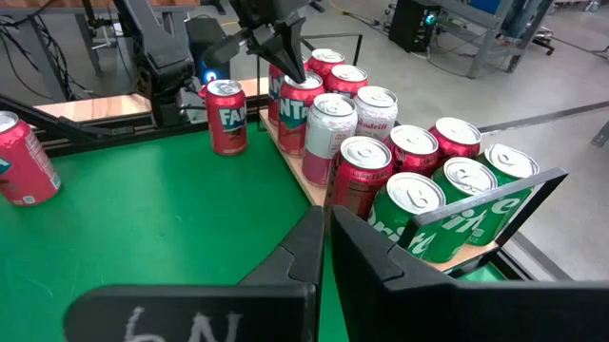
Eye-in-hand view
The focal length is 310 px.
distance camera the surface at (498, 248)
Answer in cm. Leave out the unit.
40.2
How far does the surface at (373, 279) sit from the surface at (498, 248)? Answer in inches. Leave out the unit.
16.6
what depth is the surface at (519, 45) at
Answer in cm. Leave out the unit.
292.6
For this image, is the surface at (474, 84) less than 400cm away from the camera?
yep
